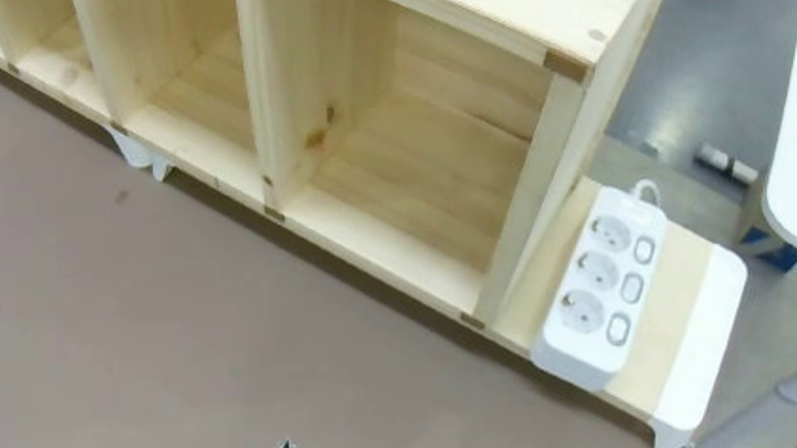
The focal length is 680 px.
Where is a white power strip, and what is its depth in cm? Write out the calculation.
Position in the image: (582, 344)
Edge pixels: (569, 265), (647, 298)
Span in the image = sqrt((647 - 569)^2 + (298 - 265)^2) = 85 px
Physical span: about 7.0 cm
Distance = focal length * physical span / span in the image = 680 * 7.0 / 85 = 56.0 cm
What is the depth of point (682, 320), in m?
0.583
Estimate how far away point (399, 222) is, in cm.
56.9
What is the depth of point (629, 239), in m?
0.573
